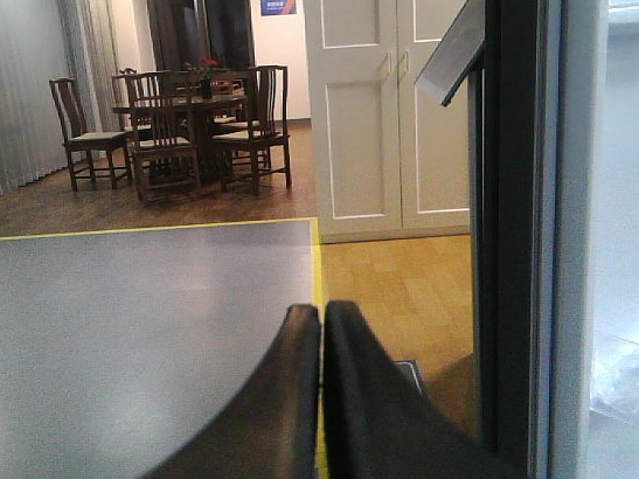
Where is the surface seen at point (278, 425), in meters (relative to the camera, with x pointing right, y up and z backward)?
(-0.005, -0.024, -0.075)

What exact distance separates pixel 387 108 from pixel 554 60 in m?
2.938

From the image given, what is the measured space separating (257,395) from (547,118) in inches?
19.71

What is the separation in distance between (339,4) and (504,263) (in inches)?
115.85

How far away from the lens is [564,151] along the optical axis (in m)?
0.522

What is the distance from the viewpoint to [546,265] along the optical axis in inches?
21.89

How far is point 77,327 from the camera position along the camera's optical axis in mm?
2570

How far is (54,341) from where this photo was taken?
8.061ft

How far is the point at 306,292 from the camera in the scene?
2746 mm

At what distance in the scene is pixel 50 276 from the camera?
3.246 metres

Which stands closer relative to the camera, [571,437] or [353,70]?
[571,437]

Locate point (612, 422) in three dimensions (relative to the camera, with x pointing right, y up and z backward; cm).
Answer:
(33.3, -20.7, -67.6)

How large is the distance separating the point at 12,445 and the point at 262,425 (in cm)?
202.9

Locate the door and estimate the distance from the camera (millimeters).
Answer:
[511,205], 561 millimeters

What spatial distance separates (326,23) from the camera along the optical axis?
10.606ft

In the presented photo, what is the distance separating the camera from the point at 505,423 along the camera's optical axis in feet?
2.063

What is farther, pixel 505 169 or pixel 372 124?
pixel 372 124
